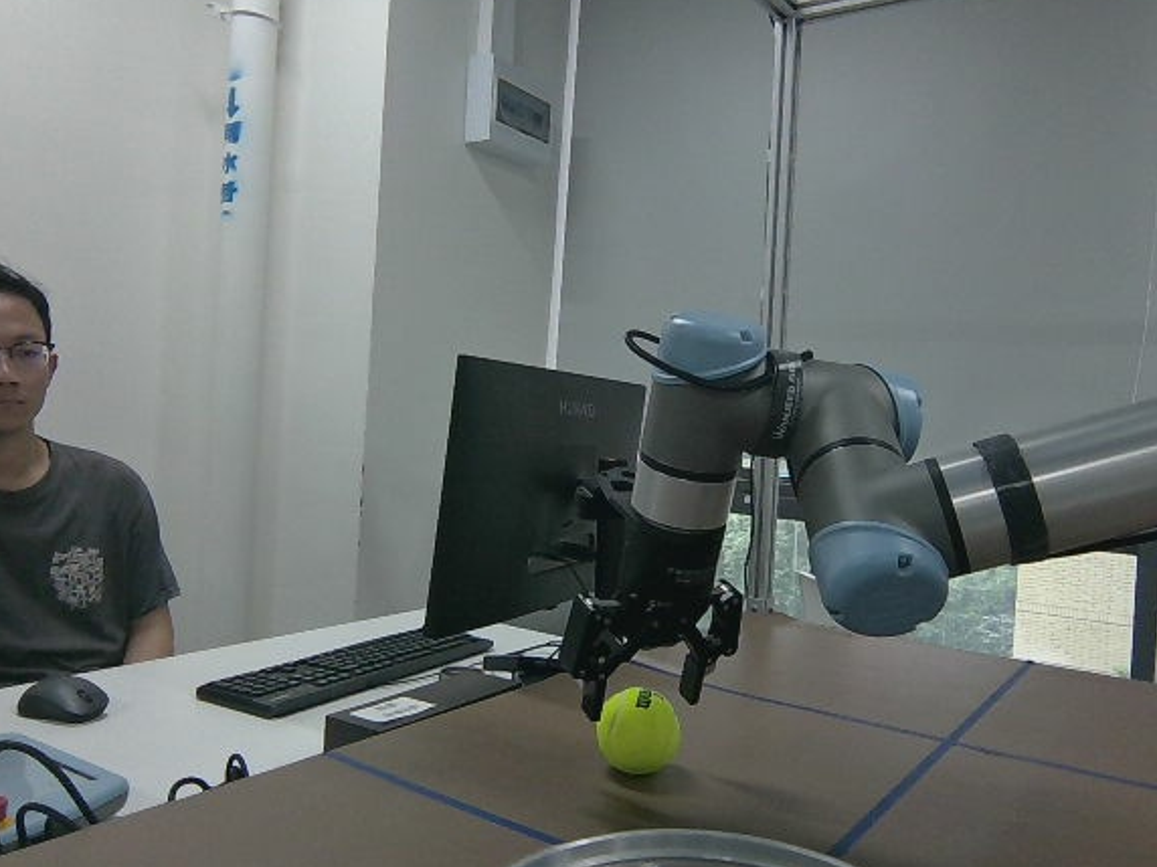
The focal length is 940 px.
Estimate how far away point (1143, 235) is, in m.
2.197
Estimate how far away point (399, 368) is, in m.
2.456
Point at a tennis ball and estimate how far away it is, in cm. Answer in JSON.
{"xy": [640, 730], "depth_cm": 74.3}
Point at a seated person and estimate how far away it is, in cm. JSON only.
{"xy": [65, 544], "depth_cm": 150.3}
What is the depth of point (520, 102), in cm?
274.1
